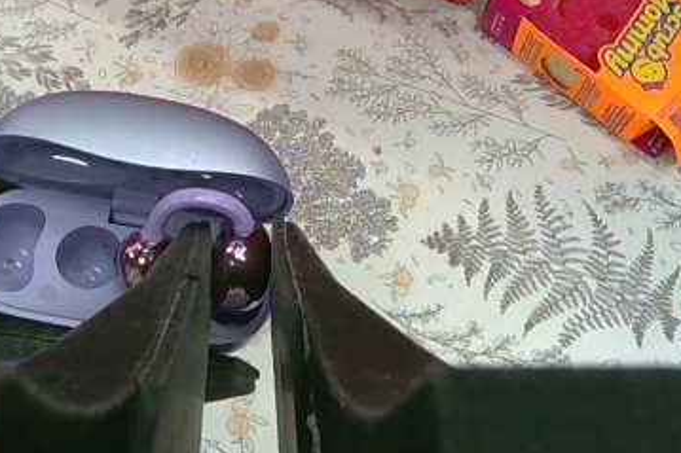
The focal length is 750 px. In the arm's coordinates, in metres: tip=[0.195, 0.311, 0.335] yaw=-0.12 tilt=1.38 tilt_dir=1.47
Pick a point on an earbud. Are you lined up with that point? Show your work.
Earbud: pixel (239, 251)
Where the gripper would land, going straight down: (240, 240)
Offset right in the picture ~ 0.001 m
Offset up in the picture ~ -0.005 m
Picture right, in the arm's axes = (cos(yaw), sin(yaw)) = (cos(-0.12), sin(-0.12)) = (0.993, -0.120)
Picture up, in the arm's axes = (-sin(yaw), cos(yaw)) = (0.120, 0.993)
Move = offset right * picture right + offset up * picture up = 0.001 * (0.993, -0.120) + (-0.005) * (0.120, 0.993) = (0.000, -0.005) m
New position = tip + move = (0.195, 0.311) + (0.000, -0.005) = (0.195, 0.306) m
Length of the move = sqrt(0.000**2 + (-0.005)**2) = 0.005 m
Lined up (within 0.02 m)? 0.005 < 0.02, so yes
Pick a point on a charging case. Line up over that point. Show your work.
Charging case: pixel (92, 160)
Where the gripper would land, going straight down: (240, 240)
Offset right in the picture ~ -0.028 m
Offset up in the picture ~ 0.012 m
Picture right, in the arm's axes = (cos(yaw), sin(yaw)) = (cos(-0.12), sin(-0.12)) = (0.993, -0.120)
Picture up, in the arm's axes = (-sin(yaw), cos(yaw)) = (0.120, 0.993)
Move = offset right * picture right + offset up * picture up = -0.028 * (0.993, -0.120) + 0.012 * (0.120, 0.993) = (-0.026, 0.015) m
New position = tip + move = (0.195, 0.311) + (-0.026, 0.015) = (0.169, 0.326) m
Length of the move = sqrt((-0.026)**2 + 0.015**2) = 0.030 m
Lined up before moving (within 0.02 m)? 0.030 >= 0.02, so no
